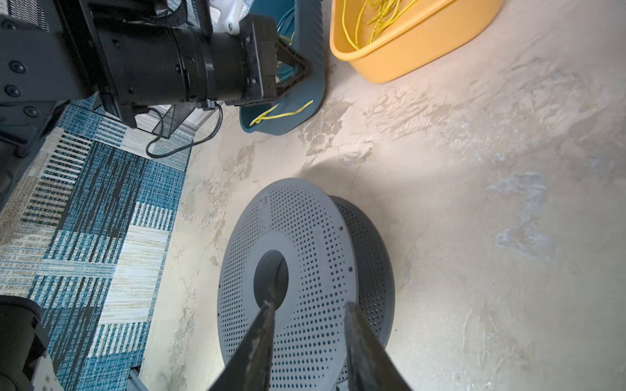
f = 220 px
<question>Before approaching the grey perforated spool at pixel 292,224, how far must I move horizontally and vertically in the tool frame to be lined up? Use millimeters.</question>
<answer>left by 15 millimeters / down by 36 millimeters</answer>
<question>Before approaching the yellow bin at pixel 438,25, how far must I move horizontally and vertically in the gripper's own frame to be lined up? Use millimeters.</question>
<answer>right by 114 millimeters / up by 123 millimeters</answer>
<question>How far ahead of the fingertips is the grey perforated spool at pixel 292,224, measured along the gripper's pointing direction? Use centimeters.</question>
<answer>11.9 centimeters</answer>
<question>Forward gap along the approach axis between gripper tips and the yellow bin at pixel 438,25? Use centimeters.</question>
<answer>16.8 centimeters</answer>
